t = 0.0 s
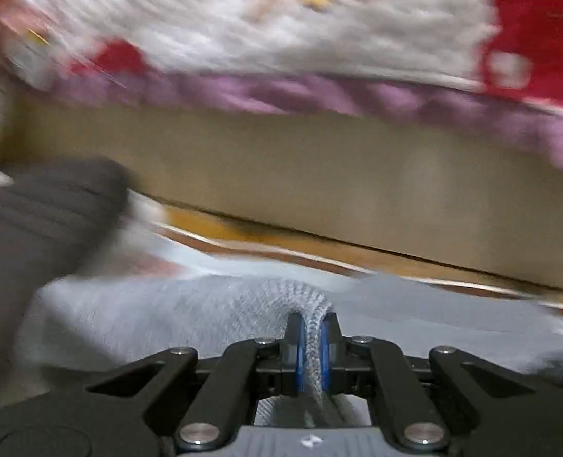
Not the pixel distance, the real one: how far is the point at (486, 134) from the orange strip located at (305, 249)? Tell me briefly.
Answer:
Around 267 mm.
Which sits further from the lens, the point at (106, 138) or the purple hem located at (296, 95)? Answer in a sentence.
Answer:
The point at (106, 138) is the farther one.
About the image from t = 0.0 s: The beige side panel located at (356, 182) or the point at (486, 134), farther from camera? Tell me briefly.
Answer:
Looks like the beige side panel located at (356, 182).
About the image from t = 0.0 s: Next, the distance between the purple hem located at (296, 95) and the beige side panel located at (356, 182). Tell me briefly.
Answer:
Approximately 134 mm.
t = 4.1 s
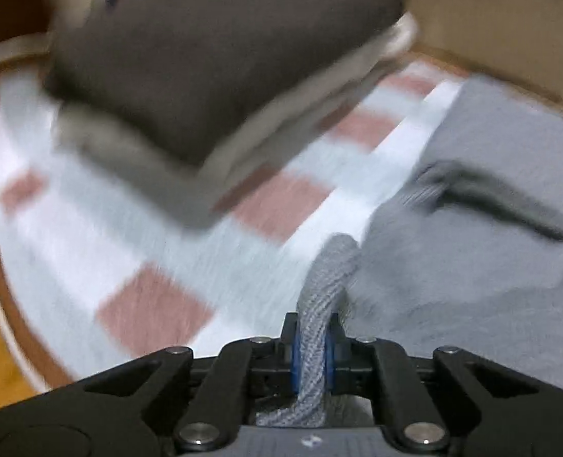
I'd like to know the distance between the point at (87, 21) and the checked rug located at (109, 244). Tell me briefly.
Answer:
Best guess: 219 mm.
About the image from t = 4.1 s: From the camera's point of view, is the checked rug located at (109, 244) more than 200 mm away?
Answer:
yes
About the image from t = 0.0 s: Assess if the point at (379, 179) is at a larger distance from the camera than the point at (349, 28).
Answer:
yes
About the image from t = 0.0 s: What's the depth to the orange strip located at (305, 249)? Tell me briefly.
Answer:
Depth: 501 mm.
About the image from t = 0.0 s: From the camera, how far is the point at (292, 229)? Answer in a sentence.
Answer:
Its depth is about 525 mm.
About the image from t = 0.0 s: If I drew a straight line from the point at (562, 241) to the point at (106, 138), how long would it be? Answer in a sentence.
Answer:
It's about 656 mm.
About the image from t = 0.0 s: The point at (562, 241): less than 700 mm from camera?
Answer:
yes
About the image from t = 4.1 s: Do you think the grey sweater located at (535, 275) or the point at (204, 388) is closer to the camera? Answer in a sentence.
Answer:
Pretty sure it's the point at (204, 388).
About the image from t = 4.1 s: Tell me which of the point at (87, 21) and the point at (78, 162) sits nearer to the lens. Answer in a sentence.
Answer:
That would be the point at (87, 21).
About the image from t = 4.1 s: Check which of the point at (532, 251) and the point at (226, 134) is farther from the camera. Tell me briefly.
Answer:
The point at (226, 134), by depth.
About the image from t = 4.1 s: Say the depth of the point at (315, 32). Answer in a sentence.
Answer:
It's roughly 291 mm from the lens.
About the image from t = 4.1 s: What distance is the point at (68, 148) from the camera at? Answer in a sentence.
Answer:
I'd say 369 mm.
